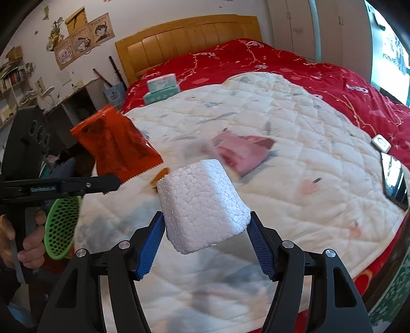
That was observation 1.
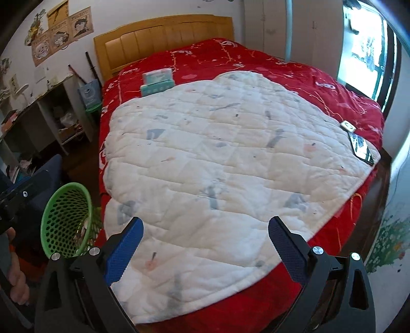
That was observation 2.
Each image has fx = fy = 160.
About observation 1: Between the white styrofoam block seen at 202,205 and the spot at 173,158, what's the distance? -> 20.6 centimetres
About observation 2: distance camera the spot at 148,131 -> 35.1 centimetres
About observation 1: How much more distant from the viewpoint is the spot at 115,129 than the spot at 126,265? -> 8.5 centimetres
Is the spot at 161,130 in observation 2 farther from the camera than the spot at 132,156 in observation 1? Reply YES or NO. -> YES
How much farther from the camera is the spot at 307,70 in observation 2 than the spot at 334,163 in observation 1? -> 67.8 centimetres
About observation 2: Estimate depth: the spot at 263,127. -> 35.6 centimetres
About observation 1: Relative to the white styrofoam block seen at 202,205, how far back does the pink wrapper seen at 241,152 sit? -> 12.4 centimetres
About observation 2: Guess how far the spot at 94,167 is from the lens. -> 109.0 centimetres
